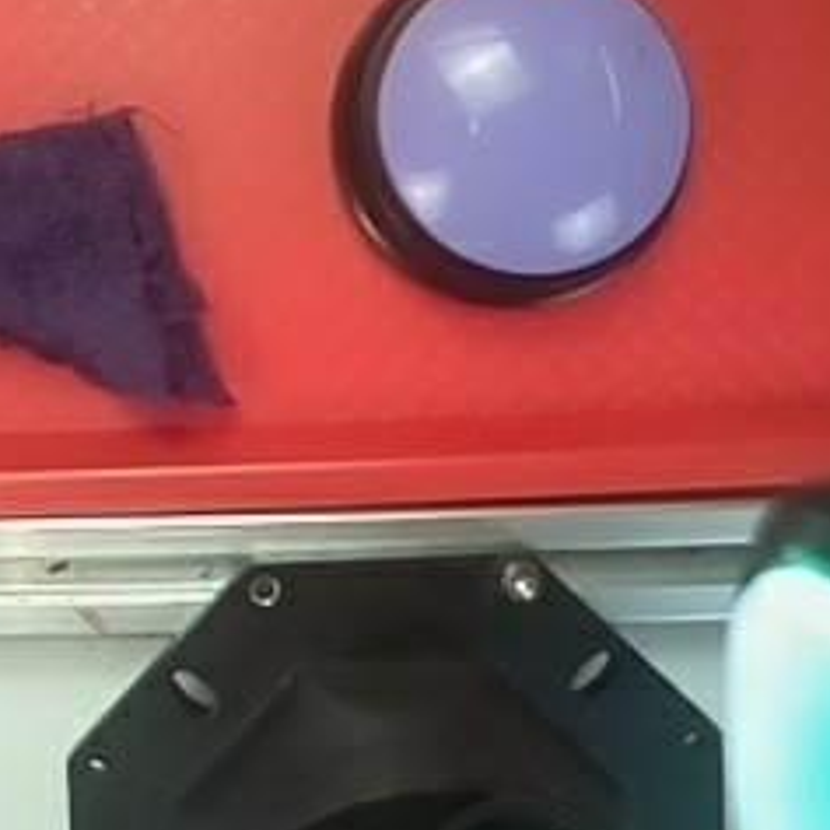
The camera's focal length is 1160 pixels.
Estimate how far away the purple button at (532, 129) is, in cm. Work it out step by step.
True size ≈ 8.2 cm
Edge pixels: (334, 129), (691, 129)
Size in pixels = 691 - 334 = 357 px
Distance = focal length · true size / size in pixels = 1160 · 8.2 / 357 = 26.6 cm
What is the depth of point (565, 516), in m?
0.28
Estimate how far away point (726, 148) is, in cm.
29.2
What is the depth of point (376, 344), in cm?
28.7
